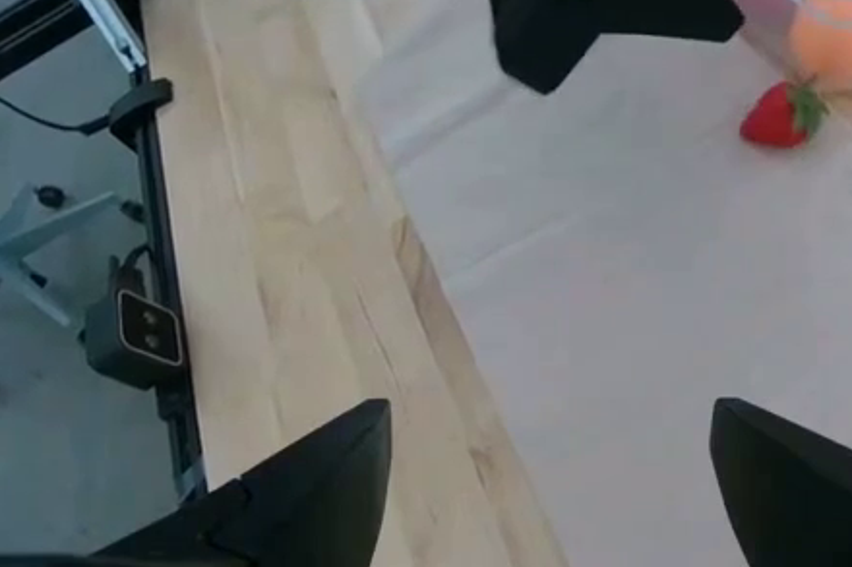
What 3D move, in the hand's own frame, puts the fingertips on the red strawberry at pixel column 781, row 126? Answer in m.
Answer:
right: 0.135 meters, then up: 0.034 meters, then forward: 0.246 meters
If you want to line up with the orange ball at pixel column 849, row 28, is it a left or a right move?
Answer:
right
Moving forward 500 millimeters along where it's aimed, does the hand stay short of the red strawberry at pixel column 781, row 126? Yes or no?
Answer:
no
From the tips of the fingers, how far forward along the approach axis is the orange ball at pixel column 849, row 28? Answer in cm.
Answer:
23.6 centimeters
